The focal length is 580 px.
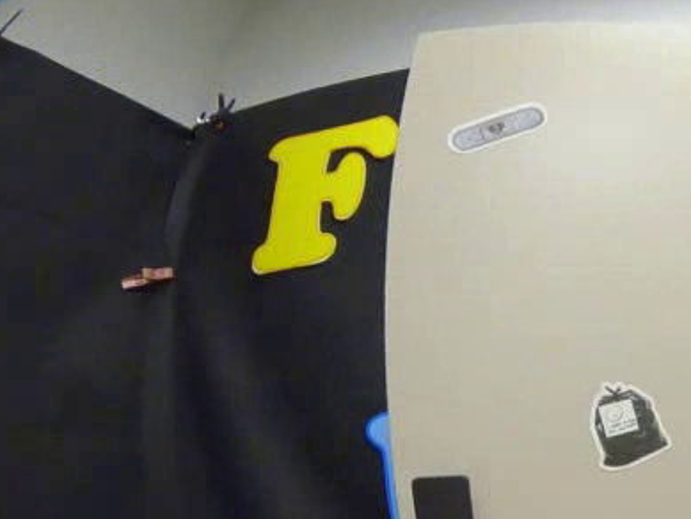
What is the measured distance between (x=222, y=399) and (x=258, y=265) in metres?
0.27

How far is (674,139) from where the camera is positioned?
0.33 metres

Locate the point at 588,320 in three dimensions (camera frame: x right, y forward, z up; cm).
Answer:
(13.6, 30.5, -3.9)

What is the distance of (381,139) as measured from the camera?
1.06 m

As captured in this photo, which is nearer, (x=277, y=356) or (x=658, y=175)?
(x=658, y=175)

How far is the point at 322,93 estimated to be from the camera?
1188 millimetres

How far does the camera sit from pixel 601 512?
268 mm

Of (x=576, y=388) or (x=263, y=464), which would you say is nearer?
(x=576, y=388)

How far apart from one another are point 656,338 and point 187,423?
89.8cm

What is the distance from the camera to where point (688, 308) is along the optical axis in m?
0.29

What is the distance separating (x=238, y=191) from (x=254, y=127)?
0.17 m

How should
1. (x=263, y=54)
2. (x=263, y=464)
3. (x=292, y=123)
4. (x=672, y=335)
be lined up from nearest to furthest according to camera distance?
(x=672, y=335) < (x=263, y=464) < (x=292, y=123) < (x=263, y=54)

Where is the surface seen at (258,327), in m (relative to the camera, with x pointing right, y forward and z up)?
(-0.155, 1.025, -0.122)

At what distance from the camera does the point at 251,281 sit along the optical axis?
1.07 m

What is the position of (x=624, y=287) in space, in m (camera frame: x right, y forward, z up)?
(0.157, 0.304, -0.016)

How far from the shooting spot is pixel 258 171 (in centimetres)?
117.2

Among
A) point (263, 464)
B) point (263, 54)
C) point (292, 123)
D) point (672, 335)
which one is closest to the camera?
point (672, 335)

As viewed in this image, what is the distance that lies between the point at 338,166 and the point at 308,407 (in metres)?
0.48

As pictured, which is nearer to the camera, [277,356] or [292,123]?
[277,356]

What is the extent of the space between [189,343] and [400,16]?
86.1 cm

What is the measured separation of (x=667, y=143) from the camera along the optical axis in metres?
0.33

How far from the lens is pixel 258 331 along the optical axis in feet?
3.36

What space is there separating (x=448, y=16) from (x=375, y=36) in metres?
0.16
